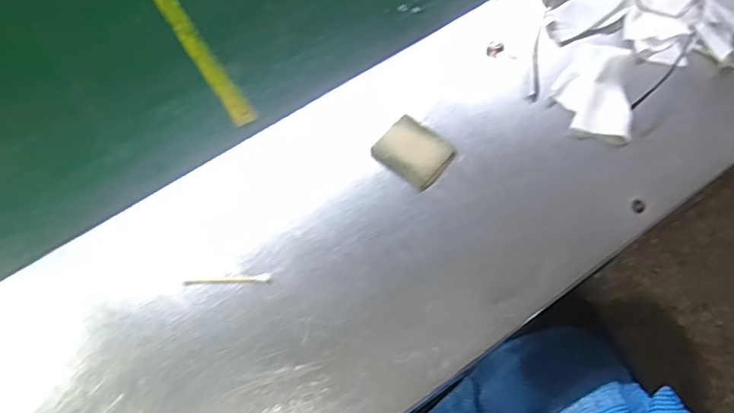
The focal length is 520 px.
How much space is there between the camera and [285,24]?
0.551 metres

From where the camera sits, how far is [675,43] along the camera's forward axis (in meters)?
0.475

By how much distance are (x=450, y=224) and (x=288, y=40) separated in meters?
0.261

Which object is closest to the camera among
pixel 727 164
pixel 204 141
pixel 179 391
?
pixel 179 391

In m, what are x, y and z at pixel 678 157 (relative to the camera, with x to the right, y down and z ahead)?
(0.268, -0.042, 0.434)

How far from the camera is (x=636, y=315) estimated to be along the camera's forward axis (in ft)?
3.556

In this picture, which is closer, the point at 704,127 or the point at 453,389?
the point at 704,127

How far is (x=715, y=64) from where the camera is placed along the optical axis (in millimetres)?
467

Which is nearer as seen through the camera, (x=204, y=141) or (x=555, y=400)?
(x=555, y=400)

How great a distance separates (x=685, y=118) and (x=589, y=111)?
0.291ft

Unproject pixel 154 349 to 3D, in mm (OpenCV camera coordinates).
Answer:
(-158, 108, 399)

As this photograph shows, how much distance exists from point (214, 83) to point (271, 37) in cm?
7.5

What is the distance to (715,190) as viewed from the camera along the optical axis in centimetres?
116.4

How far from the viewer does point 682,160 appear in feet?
1.416

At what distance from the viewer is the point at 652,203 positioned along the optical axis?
41.9 cm

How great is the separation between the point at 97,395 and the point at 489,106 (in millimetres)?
392

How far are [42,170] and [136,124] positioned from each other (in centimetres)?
9.0

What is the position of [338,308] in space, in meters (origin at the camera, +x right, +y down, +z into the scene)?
(-0.021, 0.080, 0.406)

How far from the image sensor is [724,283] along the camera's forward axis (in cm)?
108.9

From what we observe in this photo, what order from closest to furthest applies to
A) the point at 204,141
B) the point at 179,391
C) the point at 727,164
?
the point at 179,391 < the point at 727,164 < the point at 204,141

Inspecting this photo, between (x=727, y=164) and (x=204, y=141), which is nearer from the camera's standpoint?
(x=727, y=164)

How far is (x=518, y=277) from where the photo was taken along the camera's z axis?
0.405 m

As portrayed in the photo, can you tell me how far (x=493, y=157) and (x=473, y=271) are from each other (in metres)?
0.107
